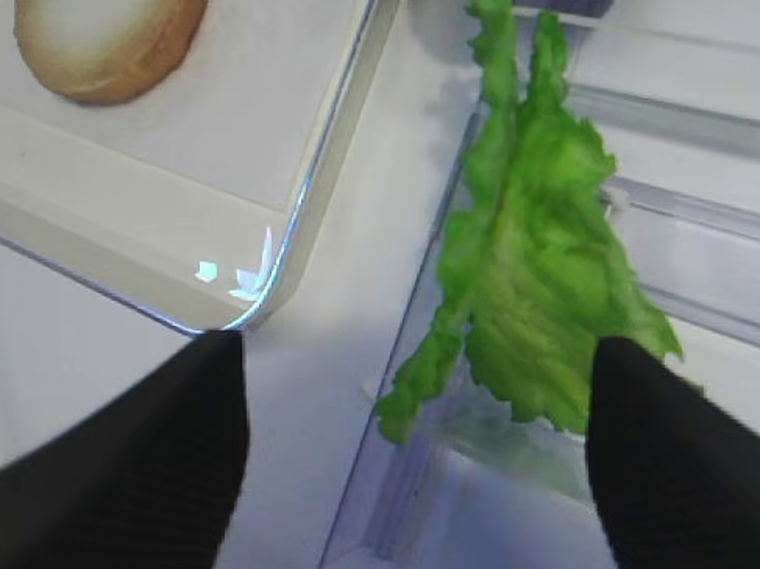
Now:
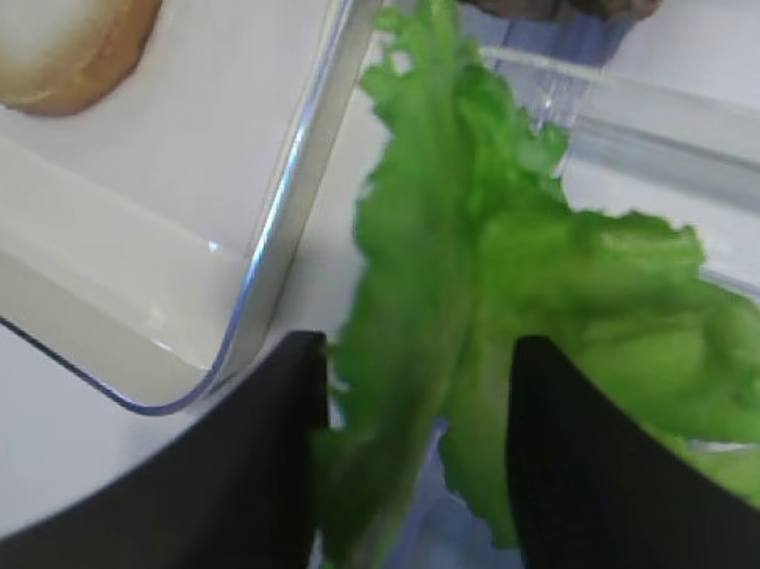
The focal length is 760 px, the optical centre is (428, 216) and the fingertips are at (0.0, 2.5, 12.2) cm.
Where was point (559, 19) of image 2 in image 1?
out of view
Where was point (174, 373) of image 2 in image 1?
[218, 310]
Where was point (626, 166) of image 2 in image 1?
[601, 118]
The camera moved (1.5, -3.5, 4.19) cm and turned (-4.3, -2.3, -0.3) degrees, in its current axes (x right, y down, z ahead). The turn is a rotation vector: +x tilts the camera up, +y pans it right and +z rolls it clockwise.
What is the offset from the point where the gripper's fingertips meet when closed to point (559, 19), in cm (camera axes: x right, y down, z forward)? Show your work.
Match in image 1: out of view, so can't triangulate
Estimated depth ~ 16.7 cm
Right of the camera = (x - centre x) * depth / focal length = (559 - 428) * 16.7 / 760 = 2.9 cm
Down from the camera = (y - centre y) * depth / focal length = (19 - 216) * 16.7 / 760 = -4.3 cm
Offset = (right, down, depth) - fingertips = (2.9, -4.3, 16.7) - (0.0, 2.5, 12.2) = (2.9, -6.8, 4.5) cm
Between the fingers? no
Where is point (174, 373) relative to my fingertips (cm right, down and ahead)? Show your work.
Match in image 1: (218, 310)
Lens distortion: small
Without the rotation = (218, 310) rotated by (4.3, 2.3, 0.3) degrees = (251, 251)
Shift in y = 251 - 373 = -122 px
Pixels from centre = 251 - 216 = 35 px
Depth = (focal length * move down - pixels from centre * move ahead) / shift = (760 * (-3.5) - 35 * 4.19) / (-122) = (-2660 - 146.65) / (-122) = -2806.65 / (-122) = 23.0 cm
Right of the camera = (x - centre x) * depth / focal length = (174 - 428) * 23.0 / 760 = -7.7 cm
Down from the camera = (y - centre y) * depth / focal length = (373 - 216) * 23.0 / 760 = 4.8 cm
Offset = (right, down, depth) - fingertips = (-7.7, 4.8, 23.0) - (0.0, 2.5, 12.2) = (-7.7, 2.3, 10.8) cm
Between the fingers? no
